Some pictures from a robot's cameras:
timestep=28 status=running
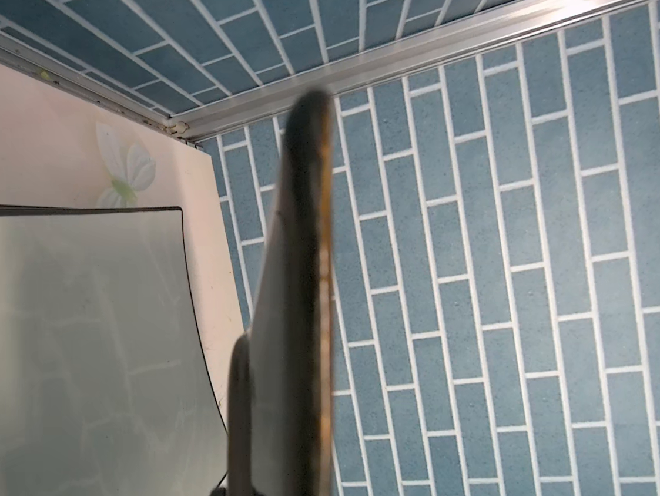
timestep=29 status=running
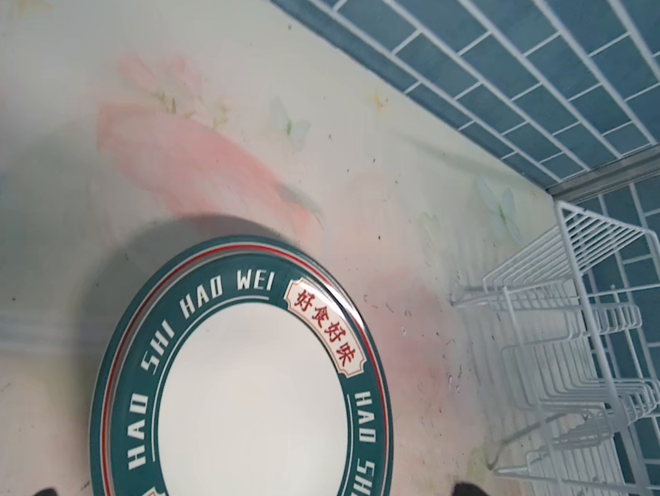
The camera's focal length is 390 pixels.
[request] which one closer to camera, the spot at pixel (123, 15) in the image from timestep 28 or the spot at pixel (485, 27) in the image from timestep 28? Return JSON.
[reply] {"value": "spot at pixel (123, 15) in the image from timestep 28"}
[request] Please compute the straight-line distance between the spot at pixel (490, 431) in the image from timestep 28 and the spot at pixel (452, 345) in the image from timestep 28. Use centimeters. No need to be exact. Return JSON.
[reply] {"value_cm": 11}
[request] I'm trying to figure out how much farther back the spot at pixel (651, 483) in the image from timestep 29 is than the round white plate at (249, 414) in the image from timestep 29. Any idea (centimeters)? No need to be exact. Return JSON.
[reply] {"value_cm": 42}
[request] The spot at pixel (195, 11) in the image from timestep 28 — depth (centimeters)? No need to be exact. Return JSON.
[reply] {"value_cm": 31}
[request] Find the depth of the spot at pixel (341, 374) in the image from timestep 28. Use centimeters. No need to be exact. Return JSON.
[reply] {"value_cm": 55}
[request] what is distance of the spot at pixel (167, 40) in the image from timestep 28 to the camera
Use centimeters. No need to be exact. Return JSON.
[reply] {"value_cm": 34}
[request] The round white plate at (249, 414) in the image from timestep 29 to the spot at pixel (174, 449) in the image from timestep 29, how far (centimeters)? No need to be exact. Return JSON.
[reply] {"value_cm": 5}
